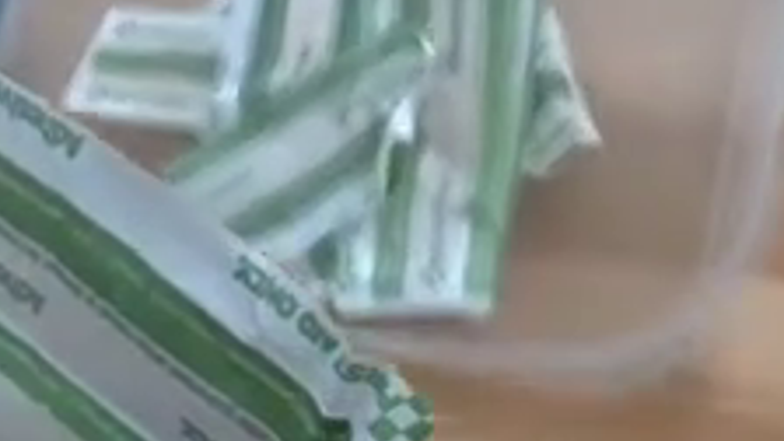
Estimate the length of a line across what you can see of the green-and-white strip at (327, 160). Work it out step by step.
Physical span ≈ 3.4 cm
Endpoints: (287, 92), (362, 218)
Span in the image = √((362 − 287)² + (218 − 92)²) = 147 px
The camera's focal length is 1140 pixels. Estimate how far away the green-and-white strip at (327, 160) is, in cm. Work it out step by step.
Depth = focal length × physical span ÷ span in the image = 1140 × 3.4 ÷ 147 = 26.4 cm
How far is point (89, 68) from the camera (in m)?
0.289
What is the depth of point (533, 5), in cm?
23.3
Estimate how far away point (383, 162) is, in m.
0.242
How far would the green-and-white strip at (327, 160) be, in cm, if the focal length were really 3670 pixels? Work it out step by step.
Depth = focal length × physical span ÷ span in the image = 3670 × 3.4 ÷ 147 = 84.9 cm
